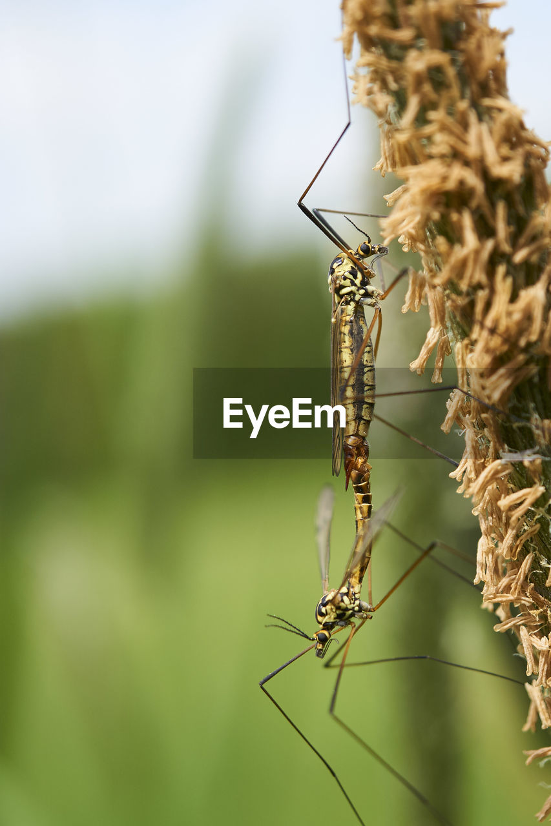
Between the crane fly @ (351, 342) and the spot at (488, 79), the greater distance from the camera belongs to the crane fly @ (351, 342).
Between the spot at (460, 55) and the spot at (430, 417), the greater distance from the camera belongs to the spot at (430, 417).
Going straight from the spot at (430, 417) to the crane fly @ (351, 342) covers 0.021m.
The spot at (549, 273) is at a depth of 0.032m.
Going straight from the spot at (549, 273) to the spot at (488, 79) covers 0.009m.
